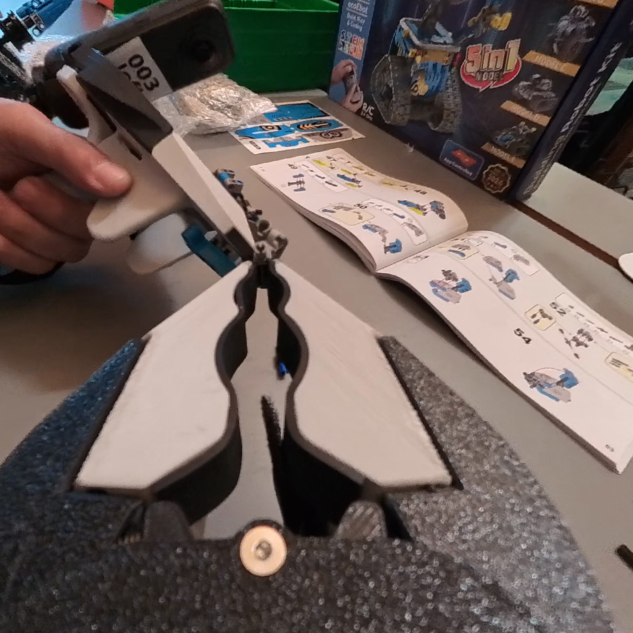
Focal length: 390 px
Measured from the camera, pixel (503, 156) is 42.6cm away.
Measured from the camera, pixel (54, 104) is 20.4cm away.
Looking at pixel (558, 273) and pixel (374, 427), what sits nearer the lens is pixel (374, 427).
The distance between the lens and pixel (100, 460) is 6.3cm.
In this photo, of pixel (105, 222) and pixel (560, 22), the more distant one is pixel (560, 22).
